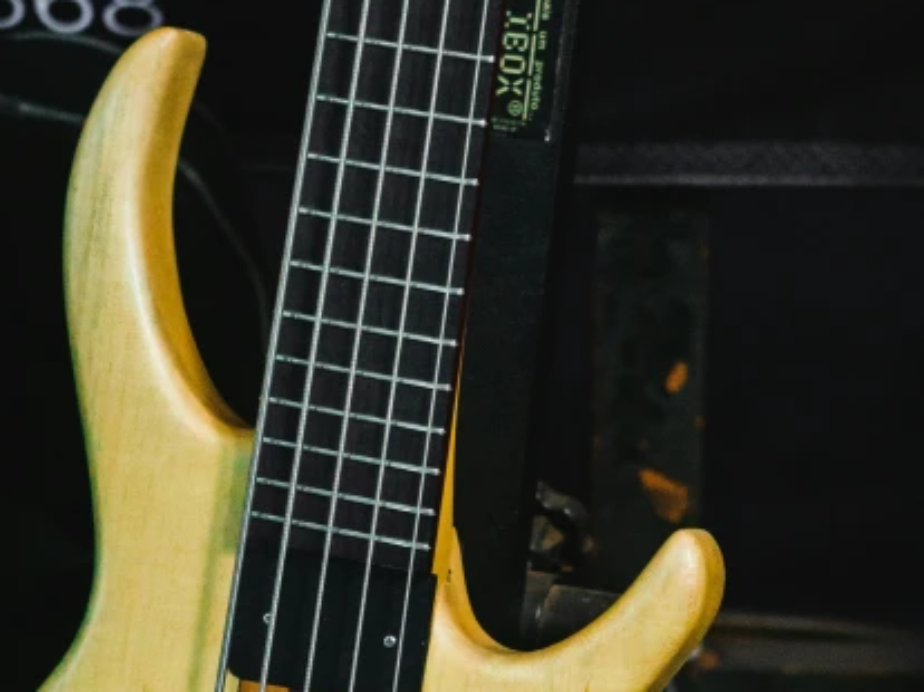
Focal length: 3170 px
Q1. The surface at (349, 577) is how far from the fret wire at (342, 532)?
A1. 0.017 metres.

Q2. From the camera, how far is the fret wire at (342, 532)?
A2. 1.179 metres.

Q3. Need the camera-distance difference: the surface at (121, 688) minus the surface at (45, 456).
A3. -0.250 metres.

